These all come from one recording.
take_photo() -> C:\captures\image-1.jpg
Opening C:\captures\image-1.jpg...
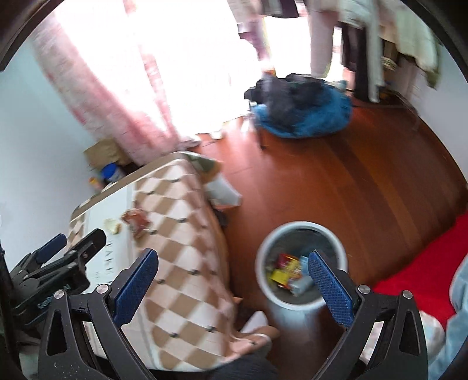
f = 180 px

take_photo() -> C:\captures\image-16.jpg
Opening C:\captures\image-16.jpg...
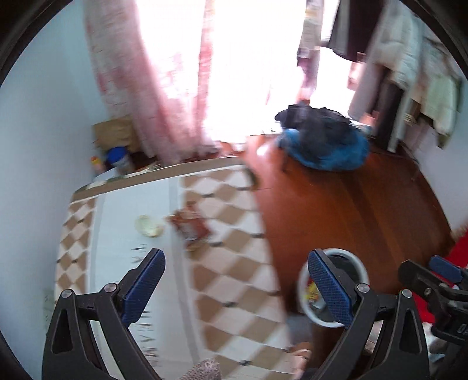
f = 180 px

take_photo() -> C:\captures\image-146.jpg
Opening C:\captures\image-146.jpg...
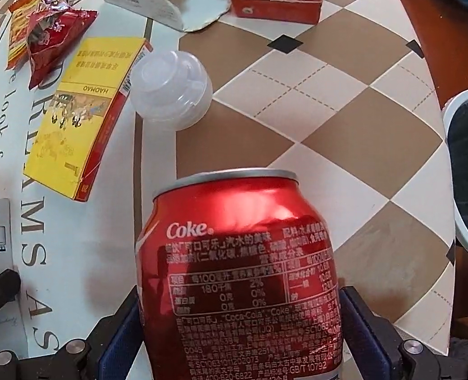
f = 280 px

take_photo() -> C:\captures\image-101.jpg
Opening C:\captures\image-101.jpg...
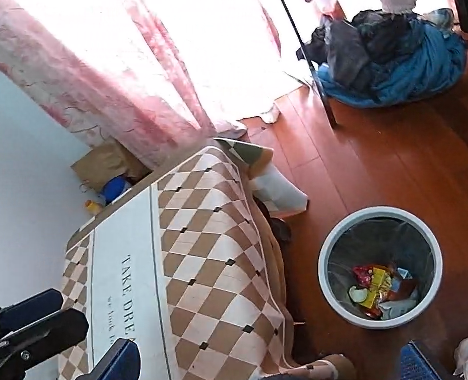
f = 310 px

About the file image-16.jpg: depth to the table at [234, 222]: 0.37 m
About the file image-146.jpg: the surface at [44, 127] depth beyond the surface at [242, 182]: 0.06 m
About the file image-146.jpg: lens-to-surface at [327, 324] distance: 0.07 m
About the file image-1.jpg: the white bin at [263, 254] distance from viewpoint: 0.46 m
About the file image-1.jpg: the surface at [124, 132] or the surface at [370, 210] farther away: the surface at [124, 132]
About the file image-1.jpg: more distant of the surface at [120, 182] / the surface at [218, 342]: the surface at [120, 182]
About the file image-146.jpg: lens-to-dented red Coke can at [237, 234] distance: 0.07 m
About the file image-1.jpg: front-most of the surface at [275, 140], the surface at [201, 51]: the surface at [201, 51]
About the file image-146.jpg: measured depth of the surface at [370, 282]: 0.11 m
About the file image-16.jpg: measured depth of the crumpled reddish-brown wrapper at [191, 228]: 0.34 m
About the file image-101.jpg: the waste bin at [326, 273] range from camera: 0.57 m
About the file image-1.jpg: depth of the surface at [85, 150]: 0.94 m
